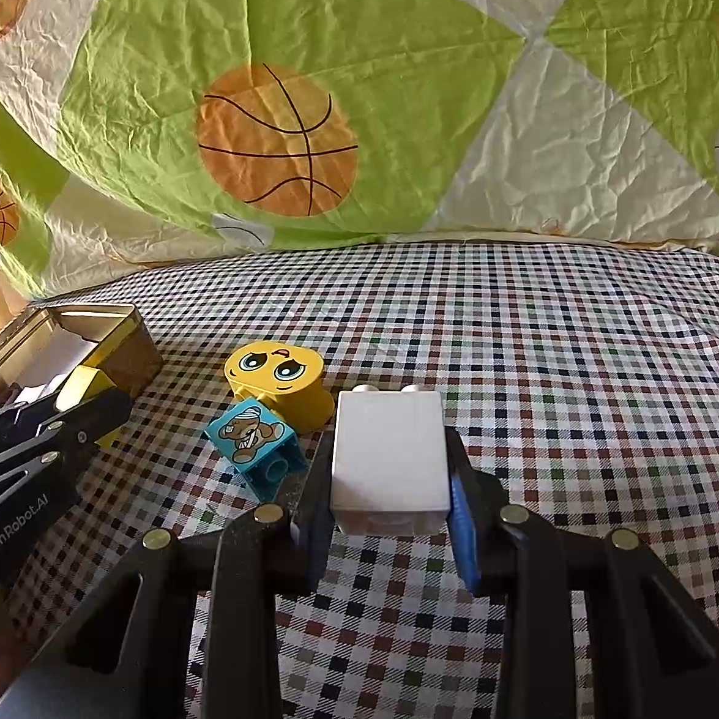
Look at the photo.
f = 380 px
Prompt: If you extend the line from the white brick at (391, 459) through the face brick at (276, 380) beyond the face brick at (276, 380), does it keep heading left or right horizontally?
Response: left

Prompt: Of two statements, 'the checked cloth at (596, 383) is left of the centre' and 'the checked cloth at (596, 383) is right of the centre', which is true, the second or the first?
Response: the second

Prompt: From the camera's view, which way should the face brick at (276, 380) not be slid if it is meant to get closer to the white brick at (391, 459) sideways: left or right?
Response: left

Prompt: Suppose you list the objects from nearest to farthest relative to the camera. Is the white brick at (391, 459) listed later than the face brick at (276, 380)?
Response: no

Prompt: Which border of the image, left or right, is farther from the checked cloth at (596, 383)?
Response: left

